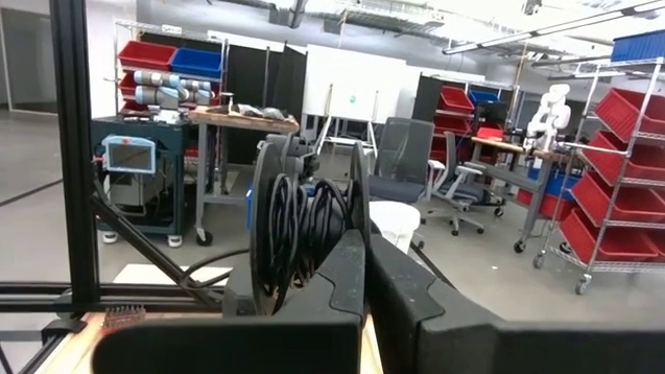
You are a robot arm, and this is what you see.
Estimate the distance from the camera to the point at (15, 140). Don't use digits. four hundred forty-three centimetres
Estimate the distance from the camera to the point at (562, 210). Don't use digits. two hundred ninety-one centimetres
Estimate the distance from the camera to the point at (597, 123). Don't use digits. two hundred eighty-two centimetres
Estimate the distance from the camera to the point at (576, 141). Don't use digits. two hundred eighty centimetres
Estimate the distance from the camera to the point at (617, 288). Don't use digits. two hundred sixty-nine centimetres
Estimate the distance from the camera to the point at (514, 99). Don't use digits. four hundred sixty-five centimetres
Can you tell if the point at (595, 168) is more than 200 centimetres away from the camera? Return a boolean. true
